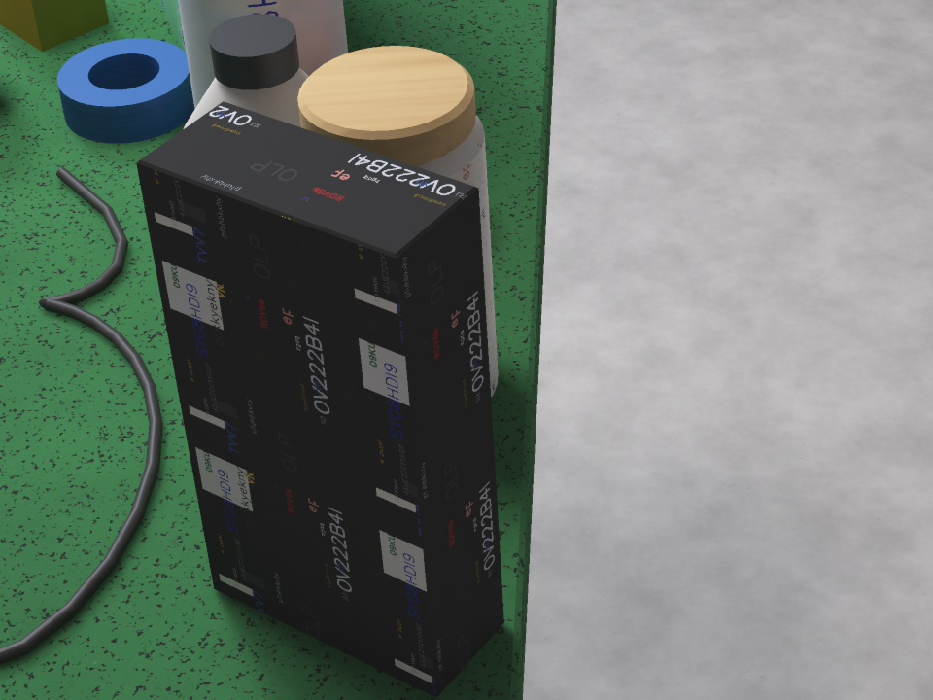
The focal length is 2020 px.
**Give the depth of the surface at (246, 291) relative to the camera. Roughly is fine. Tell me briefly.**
About 565mm.

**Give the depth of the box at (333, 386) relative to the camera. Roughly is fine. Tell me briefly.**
About 565mm.

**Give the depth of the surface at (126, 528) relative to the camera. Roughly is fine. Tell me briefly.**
About 684mm.

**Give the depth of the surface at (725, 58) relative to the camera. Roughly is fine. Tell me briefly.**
About 2331mm.

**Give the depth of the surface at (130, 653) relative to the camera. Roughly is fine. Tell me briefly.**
About 645mm.

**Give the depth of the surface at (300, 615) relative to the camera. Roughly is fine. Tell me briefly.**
About 642mm.

